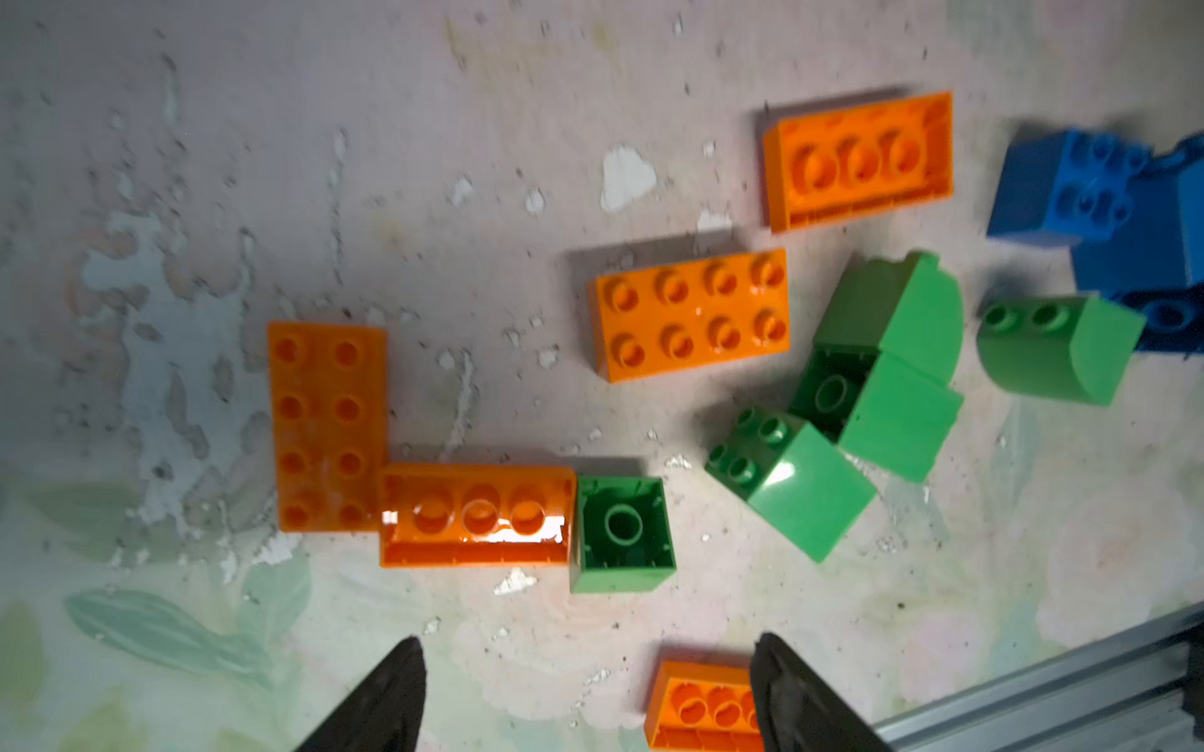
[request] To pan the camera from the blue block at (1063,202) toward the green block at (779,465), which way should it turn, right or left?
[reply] Left
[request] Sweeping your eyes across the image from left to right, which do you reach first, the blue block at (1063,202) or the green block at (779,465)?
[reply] The green block
